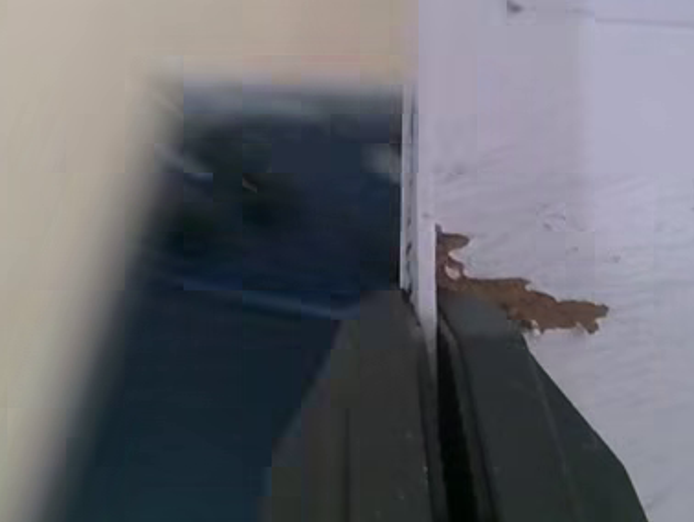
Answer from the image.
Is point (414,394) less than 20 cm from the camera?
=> Yes
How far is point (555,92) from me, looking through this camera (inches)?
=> Its depth is about 4.9 in.
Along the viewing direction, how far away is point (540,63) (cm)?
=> It's roughly 12.6 cm from the lens.
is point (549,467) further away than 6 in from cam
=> No
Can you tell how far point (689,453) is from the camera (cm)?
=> It's 11.1 cm away.
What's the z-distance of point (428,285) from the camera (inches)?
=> It's roughly 3.4 in from the lens.
